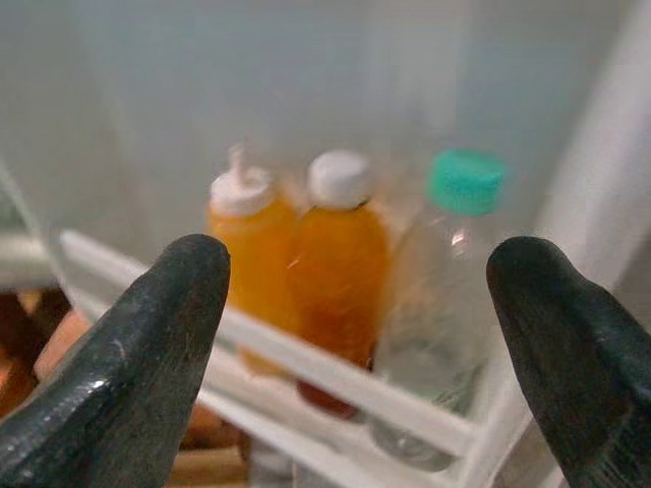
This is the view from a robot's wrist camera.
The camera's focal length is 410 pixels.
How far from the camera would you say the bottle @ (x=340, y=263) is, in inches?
8.5 in
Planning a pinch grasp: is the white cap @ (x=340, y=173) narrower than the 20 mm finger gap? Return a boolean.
False
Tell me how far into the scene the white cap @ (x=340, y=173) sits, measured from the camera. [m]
0.195 m
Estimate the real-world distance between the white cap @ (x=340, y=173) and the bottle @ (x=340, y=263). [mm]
48 mm
